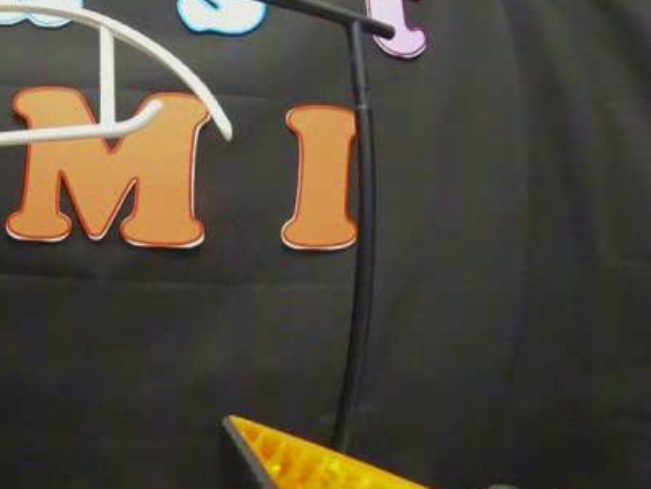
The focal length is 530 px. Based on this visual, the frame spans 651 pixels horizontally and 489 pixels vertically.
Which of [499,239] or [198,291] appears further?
[499,239]

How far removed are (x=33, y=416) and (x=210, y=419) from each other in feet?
1.168

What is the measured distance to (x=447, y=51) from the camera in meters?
1.143

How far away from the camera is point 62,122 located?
87.1cm

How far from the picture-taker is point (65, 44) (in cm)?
86.7

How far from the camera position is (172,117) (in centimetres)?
96.0

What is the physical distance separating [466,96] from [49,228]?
0.976 metres

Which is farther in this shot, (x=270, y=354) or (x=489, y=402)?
(x=489, y=402)

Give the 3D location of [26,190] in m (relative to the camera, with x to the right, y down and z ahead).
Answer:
(-0.558, -0.112, 0.856)

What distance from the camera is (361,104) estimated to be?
50.2cm

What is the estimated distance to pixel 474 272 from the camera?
1.195 meters

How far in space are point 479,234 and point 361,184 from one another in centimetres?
76.7

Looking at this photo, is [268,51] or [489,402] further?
[489,402]

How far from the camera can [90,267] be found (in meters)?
0.896

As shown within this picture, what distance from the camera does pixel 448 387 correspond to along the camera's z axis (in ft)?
3.938

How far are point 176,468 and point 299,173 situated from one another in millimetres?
728

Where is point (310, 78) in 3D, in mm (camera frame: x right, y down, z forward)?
(-12, -377, 1037)

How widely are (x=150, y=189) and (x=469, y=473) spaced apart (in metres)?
1.173

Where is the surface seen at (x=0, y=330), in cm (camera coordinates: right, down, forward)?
(-59.6, 20.5, 83.8)

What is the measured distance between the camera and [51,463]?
89.2cm

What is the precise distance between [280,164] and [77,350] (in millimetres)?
568
